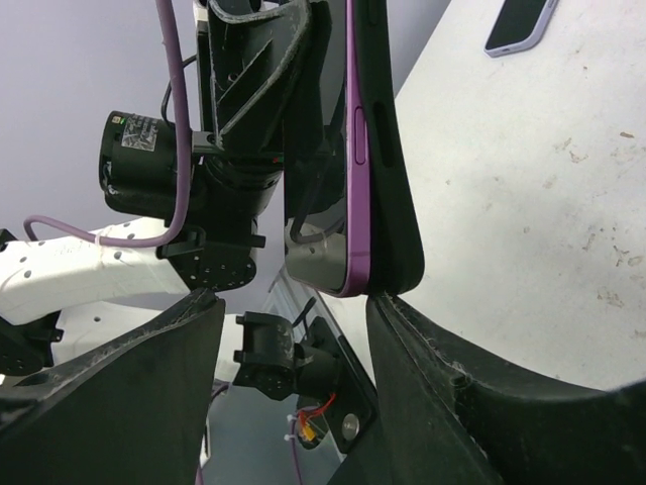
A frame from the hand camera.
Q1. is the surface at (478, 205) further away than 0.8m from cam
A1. No.

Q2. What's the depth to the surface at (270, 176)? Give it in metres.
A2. 0.279m.

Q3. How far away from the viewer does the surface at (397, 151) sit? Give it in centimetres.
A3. 13.7cm.

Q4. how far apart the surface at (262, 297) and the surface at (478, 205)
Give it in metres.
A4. 0.485m.

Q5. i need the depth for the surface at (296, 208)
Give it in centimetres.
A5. 18.1cm.

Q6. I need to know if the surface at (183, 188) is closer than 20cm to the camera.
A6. No.

